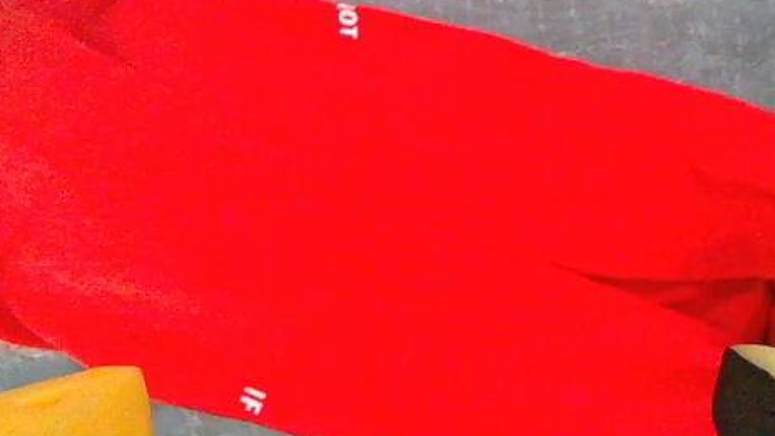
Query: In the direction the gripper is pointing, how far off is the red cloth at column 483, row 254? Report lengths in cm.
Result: It's 18.4 centimeters.
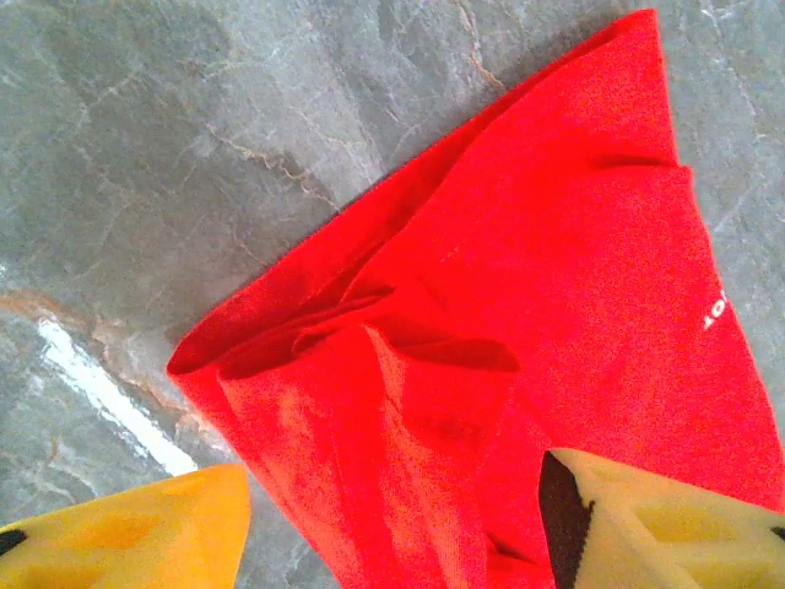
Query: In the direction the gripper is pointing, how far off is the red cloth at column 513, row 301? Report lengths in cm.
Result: It's 6.9 centimeters.
